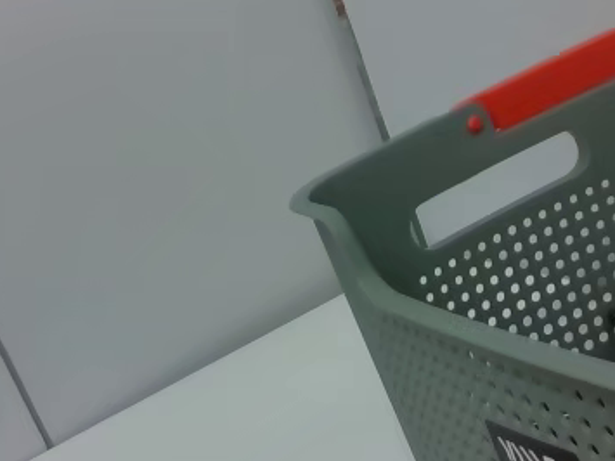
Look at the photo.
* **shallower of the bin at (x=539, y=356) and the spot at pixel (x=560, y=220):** the bin at (x=539, y=356)
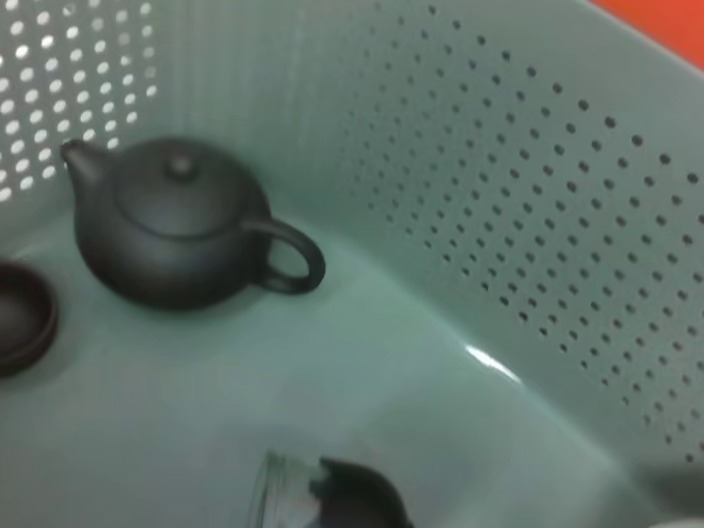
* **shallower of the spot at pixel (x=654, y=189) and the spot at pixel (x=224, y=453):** the spot at pixel (x=654, y=189)
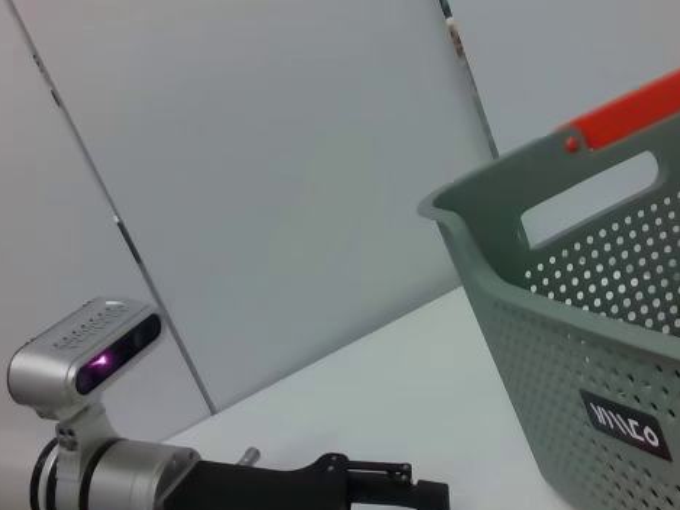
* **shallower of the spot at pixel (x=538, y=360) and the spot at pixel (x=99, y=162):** the spot at pixel (x=538, y=360)
